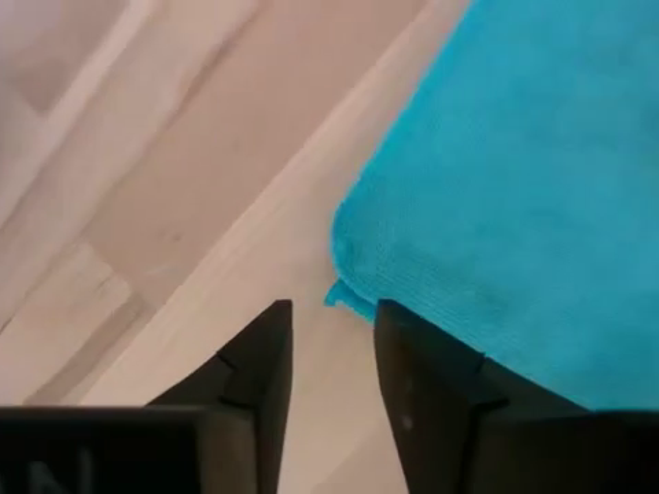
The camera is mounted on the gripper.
[INFO] the teal cloth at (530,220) left or right of hand: Right.
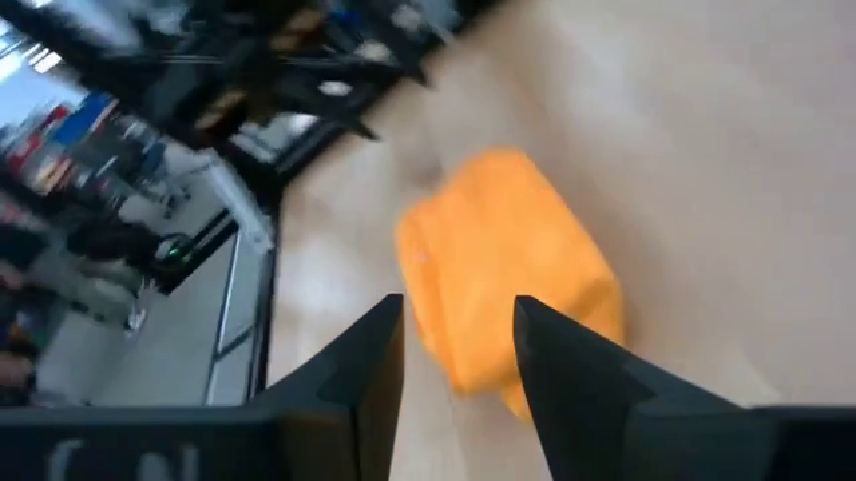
[INFO] the orange cloth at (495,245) left or right of hand: Right.
